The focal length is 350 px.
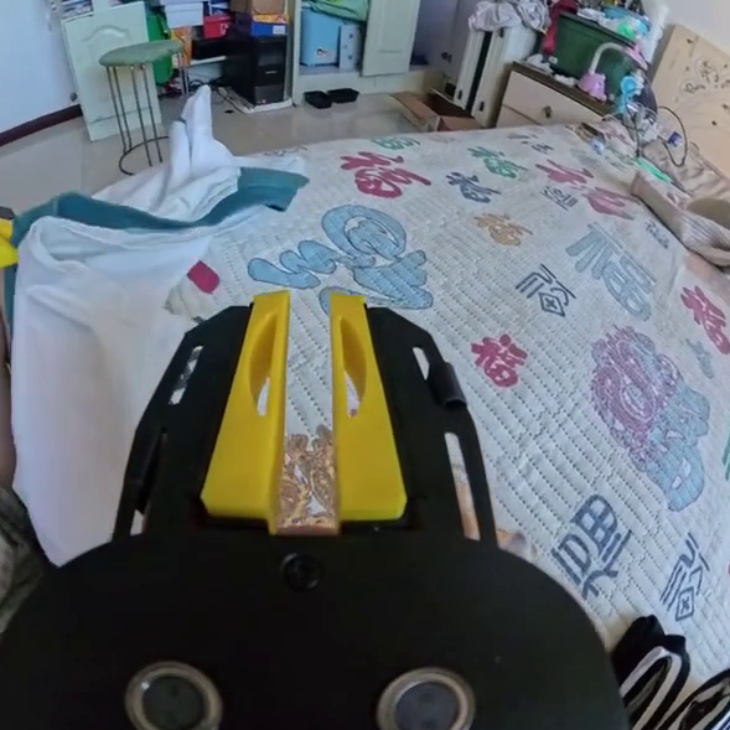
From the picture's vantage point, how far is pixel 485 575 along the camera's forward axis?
2.06 inches

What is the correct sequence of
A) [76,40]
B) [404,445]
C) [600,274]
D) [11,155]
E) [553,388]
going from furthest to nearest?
[11,155]
[76,40]
[600,274]
[553,388]
[404,445]

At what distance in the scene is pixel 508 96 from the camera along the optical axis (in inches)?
57.41

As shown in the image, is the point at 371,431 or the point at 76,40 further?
the point at 76,40

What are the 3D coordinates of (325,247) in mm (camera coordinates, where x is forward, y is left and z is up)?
(371, 43, 131)

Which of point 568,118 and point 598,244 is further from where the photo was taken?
point 568,118

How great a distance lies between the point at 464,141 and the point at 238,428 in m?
0.766

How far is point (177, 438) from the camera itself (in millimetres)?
68

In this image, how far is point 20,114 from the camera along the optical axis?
1.143 m

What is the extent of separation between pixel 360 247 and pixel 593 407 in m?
0.299

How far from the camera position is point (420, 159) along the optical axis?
536mm

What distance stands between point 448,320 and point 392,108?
234.4 cm

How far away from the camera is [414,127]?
1826 mm

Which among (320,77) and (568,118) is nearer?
(568,118)

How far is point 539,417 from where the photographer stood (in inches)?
11.70

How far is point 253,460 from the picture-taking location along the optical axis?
0.224 feet

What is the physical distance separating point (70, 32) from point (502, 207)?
2.115 meters

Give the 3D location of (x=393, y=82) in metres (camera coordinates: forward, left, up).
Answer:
(2.068, -0.298, 2.086)

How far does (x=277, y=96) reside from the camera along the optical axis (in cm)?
168.1

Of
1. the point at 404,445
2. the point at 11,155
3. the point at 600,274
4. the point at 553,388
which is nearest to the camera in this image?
the point at 404,445

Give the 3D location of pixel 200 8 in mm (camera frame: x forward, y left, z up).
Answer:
(1171, 906, 2084)

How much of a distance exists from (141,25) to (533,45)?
219.0cm

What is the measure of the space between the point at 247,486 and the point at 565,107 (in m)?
1.990
